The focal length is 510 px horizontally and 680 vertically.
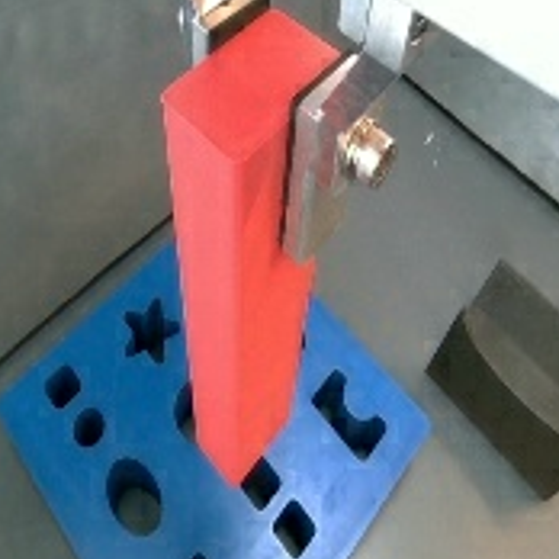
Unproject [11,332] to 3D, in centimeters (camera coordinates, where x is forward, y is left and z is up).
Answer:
(41.0, 22.9, -3.4)

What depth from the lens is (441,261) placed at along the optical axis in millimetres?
522

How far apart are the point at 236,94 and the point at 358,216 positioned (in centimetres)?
42.6

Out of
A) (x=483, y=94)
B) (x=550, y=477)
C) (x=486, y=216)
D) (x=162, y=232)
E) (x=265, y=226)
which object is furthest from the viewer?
(x=483, y=94)

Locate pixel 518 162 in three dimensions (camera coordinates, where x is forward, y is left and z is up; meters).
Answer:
(0.588, -0.267, 0.098)

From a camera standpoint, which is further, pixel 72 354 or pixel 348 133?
pixel 72 354

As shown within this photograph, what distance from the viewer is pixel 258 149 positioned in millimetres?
113

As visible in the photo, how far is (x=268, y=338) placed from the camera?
17.2cm

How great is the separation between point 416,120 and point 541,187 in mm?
147

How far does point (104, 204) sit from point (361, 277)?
0.251 meters

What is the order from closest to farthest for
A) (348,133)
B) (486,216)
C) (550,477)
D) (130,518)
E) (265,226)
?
1. (348,133)
2. (265,226)
3. (130,518)
4. (550,477)
5. (486,216)

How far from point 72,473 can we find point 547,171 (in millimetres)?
530

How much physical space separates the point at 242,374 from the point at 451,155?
491mm

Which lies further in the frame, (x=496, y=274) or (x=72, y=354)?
(x=496, y=274)

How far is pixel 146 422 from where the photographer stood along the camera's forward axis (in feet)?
1.164

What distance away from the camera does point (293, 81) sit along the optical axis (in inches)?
4.85

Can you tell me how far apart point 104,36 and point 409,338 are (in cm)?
34.4

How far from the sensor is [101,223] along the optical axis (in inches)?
17.85

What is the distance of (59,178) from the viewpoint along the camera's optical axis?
425 mm

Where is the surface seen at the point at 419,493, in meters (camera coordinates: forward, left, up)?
(0.411, -0.111, -0.129)

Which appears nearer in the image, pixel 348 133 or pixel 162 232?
pixel 348 133

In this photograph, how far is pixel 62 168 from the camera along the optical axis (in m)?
0.426

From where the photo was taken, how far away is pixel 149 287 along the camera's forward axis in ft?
1.330
